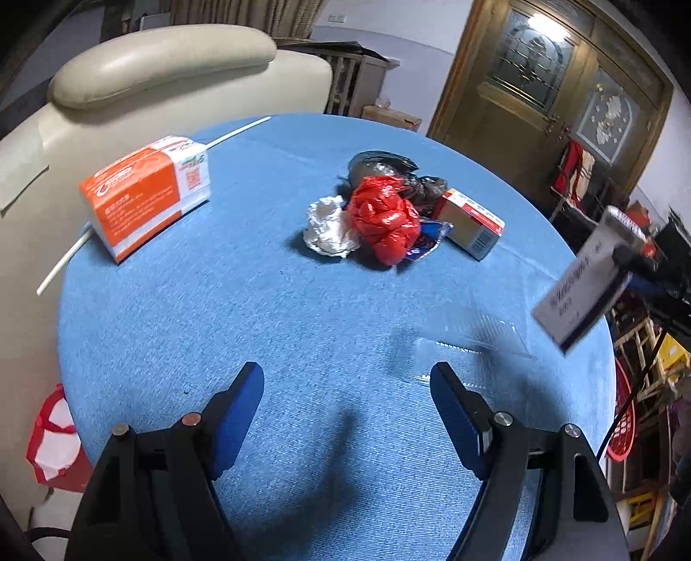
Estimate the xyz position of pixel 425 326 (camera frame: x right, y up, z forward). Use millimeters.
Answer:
(69, -26, 219)

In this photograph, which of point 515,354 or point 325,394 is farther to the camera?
point 515,354

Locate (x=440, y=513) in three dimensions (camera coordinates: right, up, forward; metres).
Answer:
(0.065, -0.145, 0.125)

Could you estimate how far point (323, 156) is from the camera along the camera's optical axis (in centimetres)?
39.3

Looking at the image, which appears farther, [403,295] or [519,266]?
[519,266]

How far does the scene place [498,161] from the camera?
2032mm

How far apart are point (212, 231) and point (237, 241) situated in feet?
0.110

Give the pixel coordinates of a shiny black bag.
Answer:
(380, 162)

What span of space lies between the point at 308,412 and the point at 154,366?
0.376 ft

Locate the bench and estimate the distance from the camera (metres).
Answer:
[268,328], 0.190 metres

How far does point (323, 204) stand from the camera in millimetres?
214

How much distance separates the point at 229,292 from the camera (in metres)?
0.201

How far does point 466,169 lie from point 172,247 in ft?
1.970

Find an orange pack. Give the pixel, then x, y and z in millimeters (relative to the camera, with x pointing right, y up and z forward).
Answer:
(145,196), at (-185, 93, 184)

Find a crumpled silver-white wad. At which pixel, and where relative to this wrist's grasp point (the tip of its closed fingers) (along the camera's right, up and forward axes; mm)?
[331, 229], offset (-11, 92, 93)

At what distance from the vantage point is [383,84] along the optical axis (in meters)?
1.900

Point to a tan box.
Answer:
(471, 222)

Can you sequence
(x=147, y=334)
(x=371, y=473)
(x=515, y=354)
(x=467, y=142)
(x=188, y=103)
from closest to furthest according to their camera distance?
1. (x=371, y=473)
2. (x=147, y=334)
3. (x=515, y=354)
4. (x=188, y=103)
5. (x=467, y=142)

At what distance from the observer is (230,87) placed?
0.416 m

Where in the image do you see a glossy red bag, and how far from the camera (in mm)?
(385, 218), 215 mm

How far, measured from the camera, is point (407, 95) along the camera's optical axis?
6.257ft

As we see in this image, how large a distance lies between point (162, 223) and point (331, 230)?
0.177 meters

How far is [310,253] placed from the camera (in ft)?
0.802
